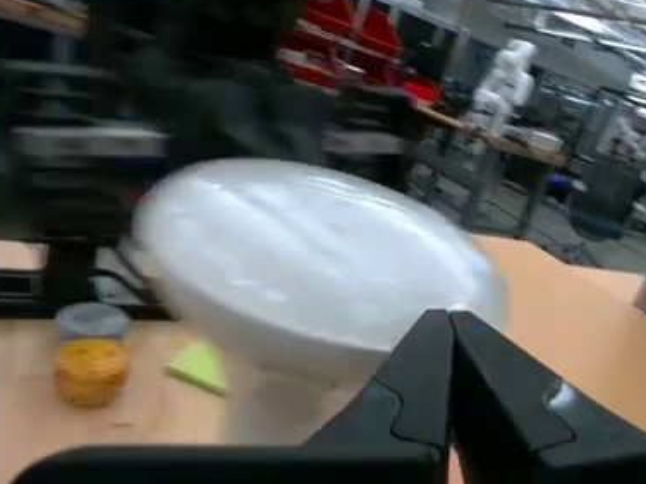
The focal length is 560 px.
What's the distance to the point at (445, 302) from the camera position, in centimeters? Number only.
11.8
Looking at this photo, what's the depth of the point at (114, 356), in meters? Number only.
0.525
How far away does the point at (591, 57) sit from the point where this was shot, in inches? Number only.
205.1
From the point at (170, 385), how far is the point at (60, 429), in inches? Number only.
4.3
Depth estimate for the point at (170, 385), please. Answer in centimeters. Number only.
56.6
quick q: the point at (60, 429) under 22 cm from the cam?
Nope.
